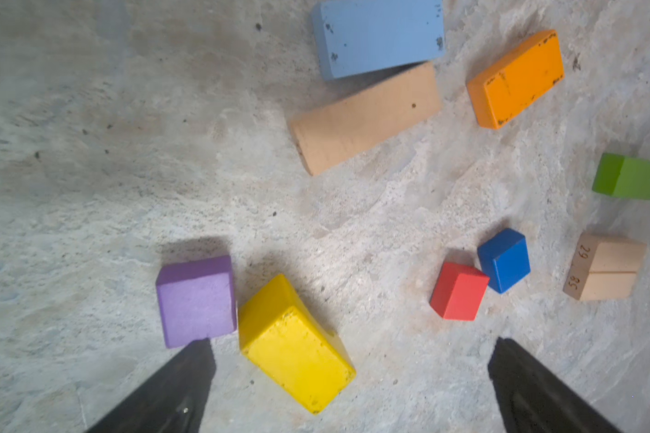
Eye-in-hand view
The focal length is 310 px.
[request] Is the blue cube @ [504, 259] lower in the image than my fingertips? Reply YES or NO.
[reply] NO.
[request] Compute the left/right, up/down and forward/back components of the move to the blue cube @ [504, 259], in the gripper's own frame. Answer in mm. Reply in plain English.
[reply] In the tool frame, the offset from the fingertips to the blue cube @ [504, 259] is 102 mm to the right, 48 mm down and 97 mm forward.
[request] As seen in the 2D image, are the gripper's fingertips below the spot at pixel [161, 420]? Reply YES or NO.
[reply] NO.
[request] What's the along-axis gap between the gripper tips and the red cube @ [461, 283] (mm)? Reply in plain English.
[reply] Along the tool axis, the red cube @ [461, 283] sits beyond the tool tip by 83 mm.
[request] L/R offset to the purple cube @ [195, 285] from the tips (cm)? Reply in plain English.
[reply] The left/right gap between the gripper fingers and the purple cube @ [195, 285] measures 6.5 cm to the left.
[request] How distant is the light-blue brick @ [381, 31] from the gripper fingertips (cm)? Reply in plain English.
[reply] Measured at the fingertips, my distance to the light-blue brick @ [381, 31] is 12.1 cm.
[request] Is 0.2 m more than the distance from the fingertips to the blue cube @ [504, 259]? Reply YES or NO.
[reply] YES
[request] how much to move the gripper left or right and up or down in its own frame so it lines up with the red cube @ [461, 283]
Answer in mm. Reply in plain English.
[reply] The sideways and vertical offset from the gripper's axis to the red cube @ [461, 283] is 71 mm to the right and 54 mm down.
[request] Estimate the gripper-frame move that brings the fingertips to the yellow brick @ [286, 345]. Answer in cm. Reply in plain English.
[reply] In the end effector's frame, the offset from the fingertips to the yellow brick @ [286, 345] is 2.8 cm to the left, 3.7 cm down and 3.2 cm forward.
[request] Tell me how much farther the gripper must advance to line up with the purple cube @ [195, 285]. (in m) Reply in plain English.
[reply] The approach-axis offset between the TCP and the purple cube @ [195, 285] is 0.038 m.
